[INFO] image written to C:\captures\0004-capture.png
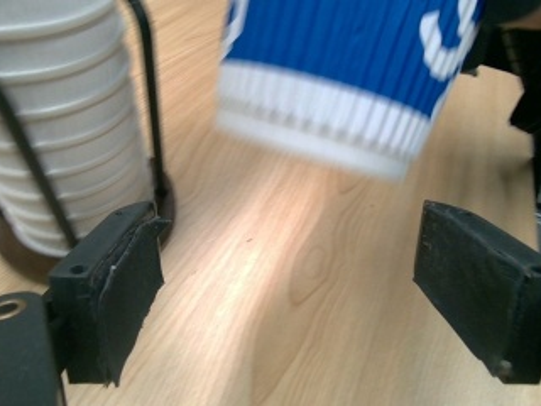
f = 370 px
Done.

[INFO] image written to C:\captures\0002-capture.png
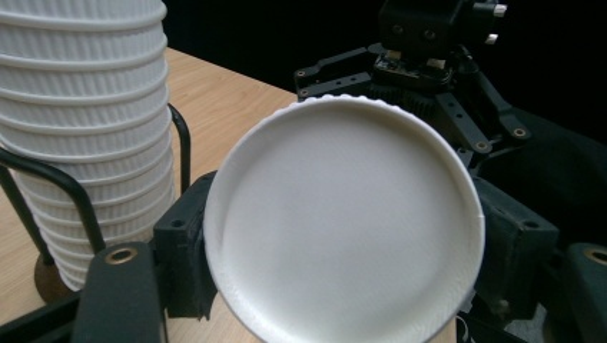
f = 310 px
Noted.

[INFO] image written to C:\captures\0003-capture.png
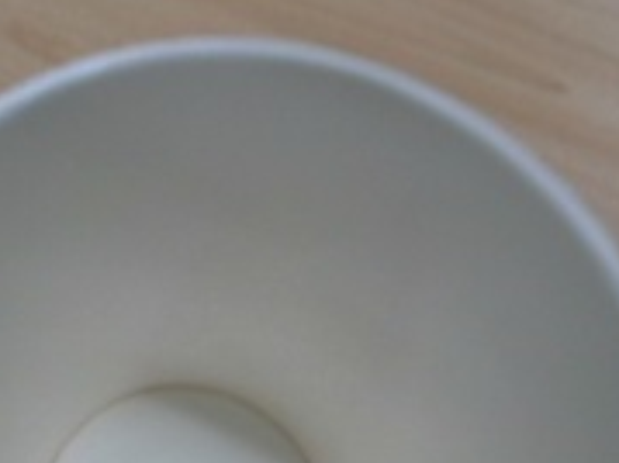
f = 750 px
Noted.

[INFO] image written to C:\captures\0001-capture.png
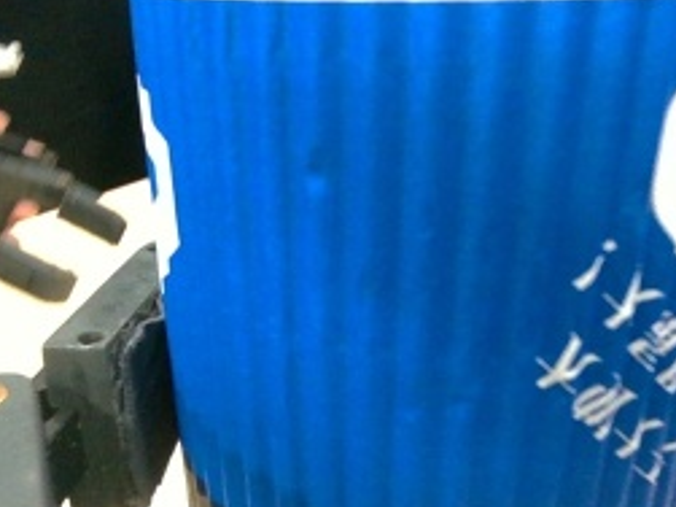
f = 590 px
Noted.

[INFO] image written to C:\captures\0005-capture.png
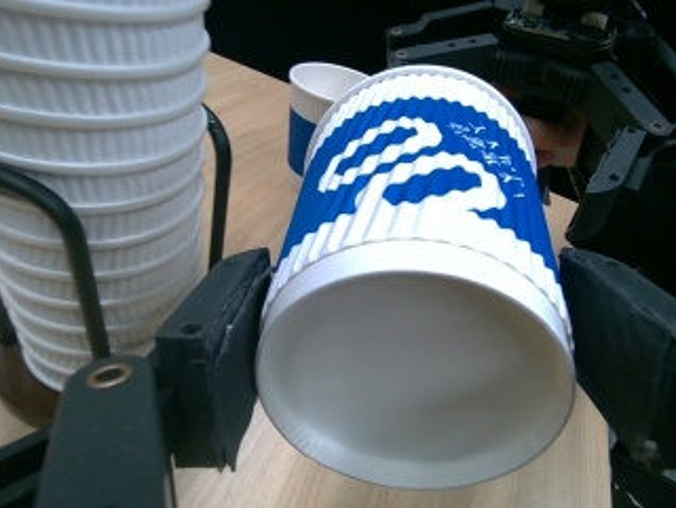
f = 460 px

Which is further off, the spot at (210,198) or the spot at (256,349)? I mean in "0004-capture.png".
I'd go with the spot at (210,198).

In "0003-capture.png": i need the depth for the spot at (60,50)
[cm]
Approximately 19.4cm.

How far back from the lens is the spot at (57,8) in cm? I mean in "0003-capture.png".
20.1cm or so.

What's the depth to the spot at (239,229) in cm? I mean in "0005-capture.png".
It's about 34.3cm away.

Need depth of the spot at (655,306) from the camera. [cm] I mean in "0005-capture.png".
About 6.8cm from the camera.

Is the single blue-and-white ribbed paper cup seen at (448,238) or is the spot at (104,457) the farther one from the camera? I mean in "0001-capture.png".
The farther one is the spot at (104,457).

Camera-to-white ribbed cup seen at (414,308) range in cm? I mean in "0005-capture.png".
Roughly 6.8cm.

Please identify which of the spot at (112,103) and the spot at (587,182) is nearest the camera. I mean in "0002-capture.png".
Closer: the spot at (112,103)

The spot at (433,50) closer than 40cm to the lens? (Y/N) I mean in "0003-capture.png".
Y

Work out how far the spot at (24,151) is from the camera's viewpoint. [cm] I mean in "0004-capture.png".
Its depth is about 12.9cm.

